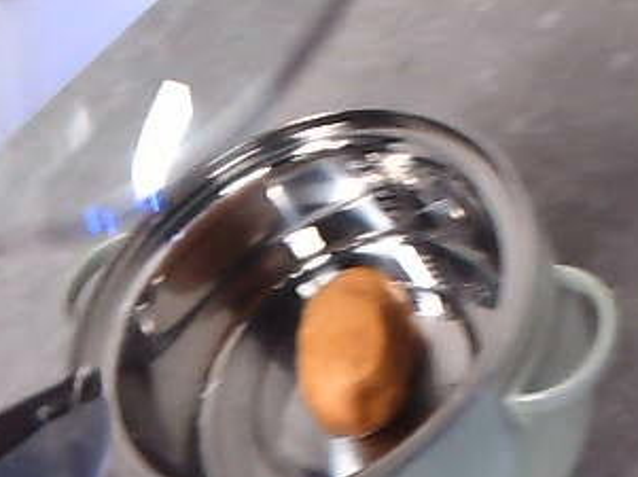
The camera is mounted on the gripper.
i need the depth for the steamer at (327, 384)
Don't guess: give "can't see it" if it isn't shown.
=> 45.6 cm
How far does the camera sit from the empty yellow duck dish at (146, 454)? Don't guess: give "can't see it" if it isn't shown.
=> can't see it
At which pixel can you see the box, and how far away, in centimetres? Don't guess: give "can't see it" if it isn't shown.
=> can't see it
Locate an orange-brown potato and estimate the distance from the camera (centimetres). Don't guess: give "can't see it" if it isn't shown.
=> (359, 348), 45.8 cm
